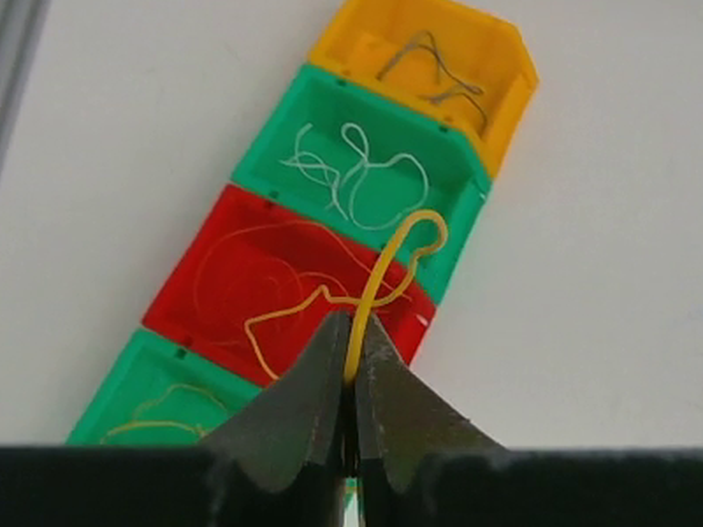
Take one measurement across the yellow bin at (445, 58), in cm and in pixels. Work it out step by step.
Physical size ≈ 18.2 cm
Edges: (344, 2), (521, 113)
Size in pixels = sqrt((521 - 344)^2 + (113 - 2)^2) = 209 px
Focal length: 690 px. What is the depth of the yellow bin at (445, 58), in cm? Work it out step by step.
Distance from the camera = focal length * physical size / size in pixels = 690 * 18.2 / 209 = 60.1 cm
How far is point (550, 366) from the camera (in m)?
0.56
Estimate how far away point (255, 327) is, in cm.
50.7
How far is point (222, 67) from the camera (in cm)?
63.5
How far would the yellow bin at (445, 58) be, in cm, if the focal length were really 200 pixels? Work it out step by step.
Distance from the camera = focal length * physical size / size in pixels = 200 * 18.2 / 209 = 17.4 cm
